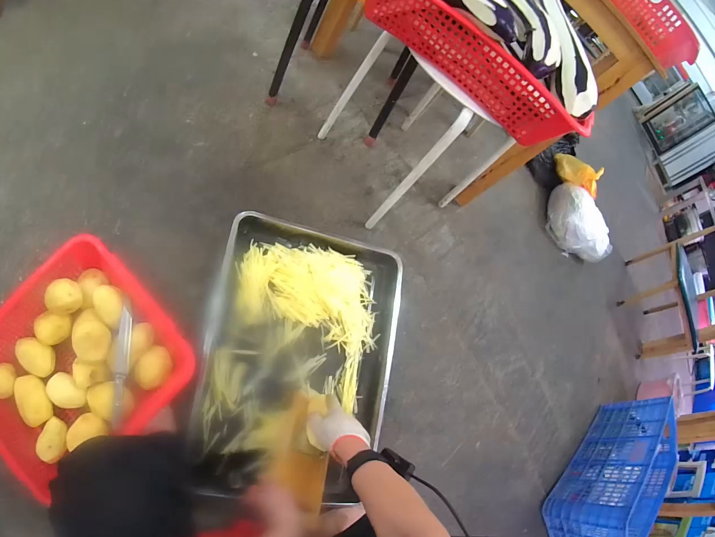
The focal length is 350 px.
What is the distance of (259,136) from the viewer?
76.4 cm

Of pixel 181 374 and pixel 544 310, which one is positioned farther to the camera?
pixel 544 310

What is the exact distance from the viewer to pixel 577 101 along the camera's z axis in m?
0.36

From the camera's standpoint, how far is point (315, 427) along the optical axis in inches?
20.56

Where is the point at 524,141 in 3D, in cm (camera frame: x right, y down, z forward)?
(26.0, -19.3, 46.4)

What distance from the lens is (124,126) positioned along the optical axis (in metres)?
0.60

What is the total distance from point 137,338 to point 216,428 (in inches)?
8.59

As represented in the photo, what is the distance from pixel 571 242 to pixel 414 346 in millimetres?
797

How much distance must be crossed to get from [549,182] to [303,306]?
1.08m

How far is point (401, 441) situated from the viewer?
71.3cm

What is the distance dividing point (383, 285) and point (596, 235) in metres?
0.92

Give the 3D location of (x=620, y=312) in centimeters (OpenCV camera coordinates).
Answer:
(125.6, 18.2, 128.2)

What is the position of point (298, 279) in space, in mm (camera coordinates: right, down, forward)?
(-116, 21, 677)

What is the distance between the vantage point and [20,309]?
0.35 metres

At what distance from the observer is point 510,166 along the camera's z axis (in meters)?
0.79

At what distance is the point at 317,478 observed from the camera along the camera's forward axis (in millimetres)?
466

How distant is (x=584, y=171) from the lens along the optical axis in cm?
105.8

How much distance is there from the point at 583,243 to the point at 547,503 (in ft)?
3.02

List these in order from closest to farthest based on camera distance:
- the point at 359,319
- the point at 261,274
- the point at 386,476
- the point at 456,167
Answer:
the point at 386,476 → the point at 261,274 → the point at 359,319 → the point at 456,167

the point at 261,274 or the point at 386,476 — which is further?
the point at 261,274

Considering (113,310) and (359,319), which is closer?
(113,310)

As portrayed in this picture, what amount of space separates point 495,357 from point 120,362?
87.1 centimetres

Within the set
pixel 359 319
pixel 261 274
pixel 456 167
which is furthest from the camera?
pixel 456 167
